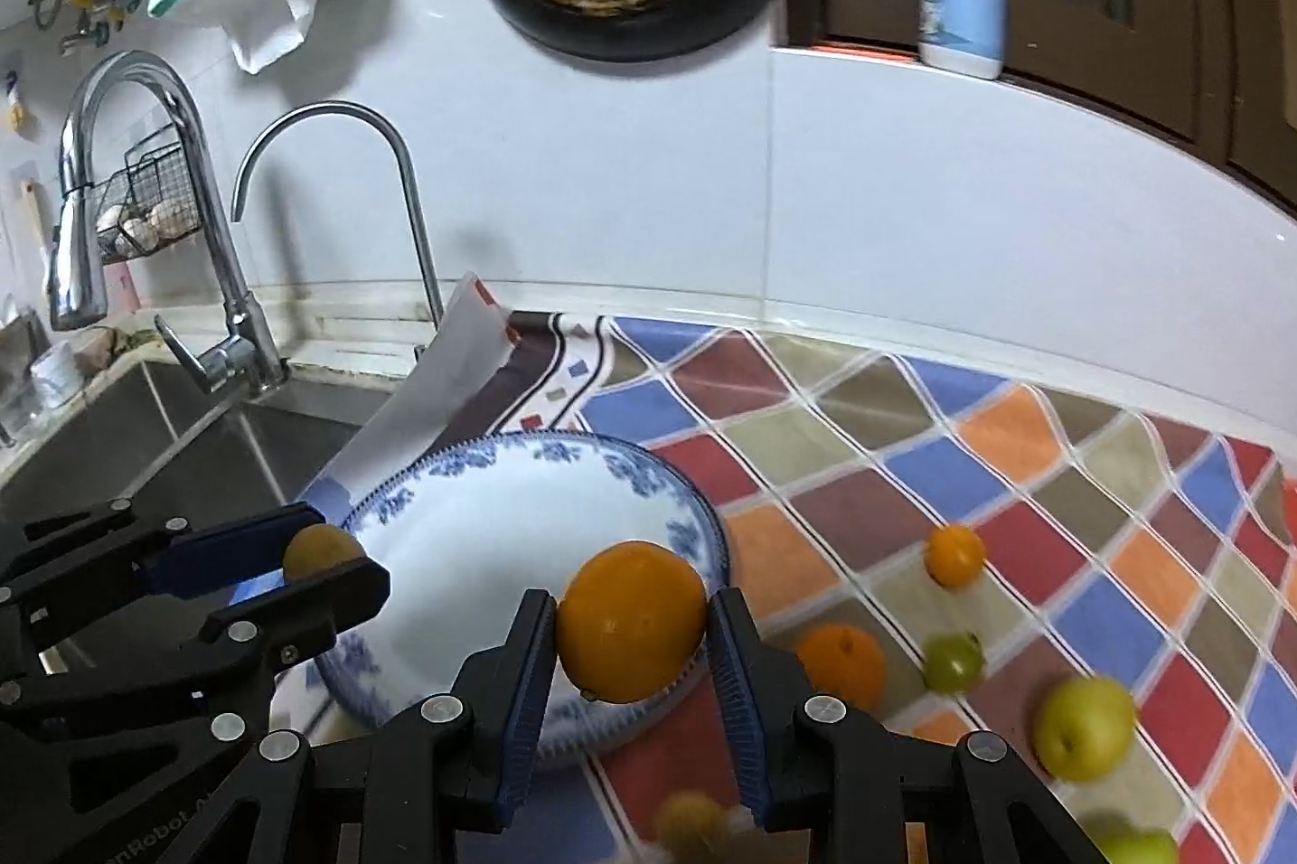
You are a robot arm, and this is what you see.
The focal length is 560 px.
width (the orange seen at <631, 613>) - 31 mm
range to the orange seen at <631, 613> - 112 mm
the smaller greenish fruit seen at <952, 658> to the soap bottle seen at <967, 50> dist - 358 mm
